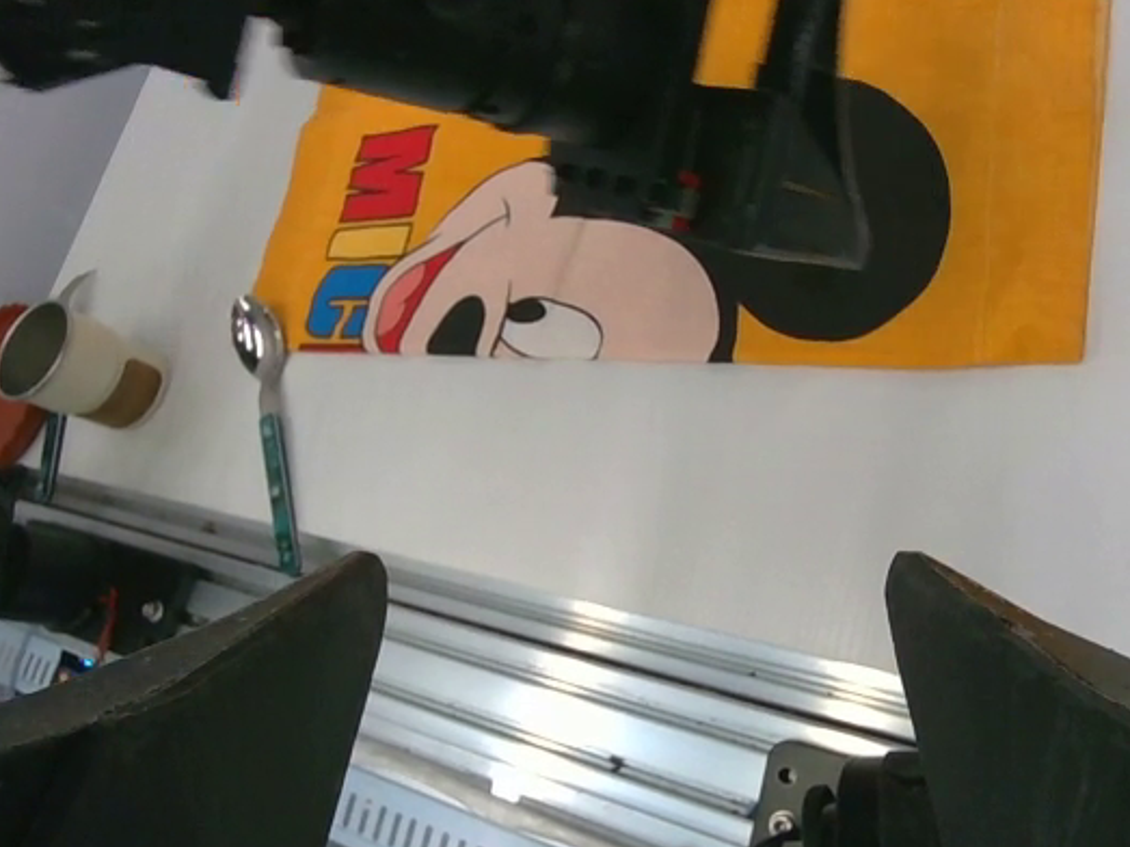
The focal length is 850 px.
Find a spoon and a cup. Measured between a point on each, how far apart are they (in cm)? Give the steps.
Spoon: at (258, 338), depth: about 60.8 cm
Cup: at (61, 364), depth: about 57.5 cm
Difference in the image plane: about 12.3 cm
Depth difference = 60.8 - 57.5 = 3.3 cm
Distance = sqrt(difference in the image plane^2 + depth difference^2) = sqrt(12.3^2 + 3.3^2) = 12.7 cm
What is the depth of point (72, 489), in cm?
65.8
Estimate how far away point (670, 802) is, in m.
0.392
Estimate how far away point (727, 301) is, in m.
0.463
